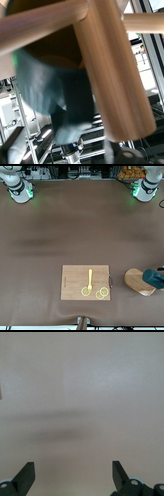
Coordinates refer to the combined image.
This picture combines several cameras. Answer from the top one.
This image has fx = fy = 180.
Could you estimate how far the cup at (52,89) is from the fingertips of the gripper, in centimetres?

7 centimetres, roughly.

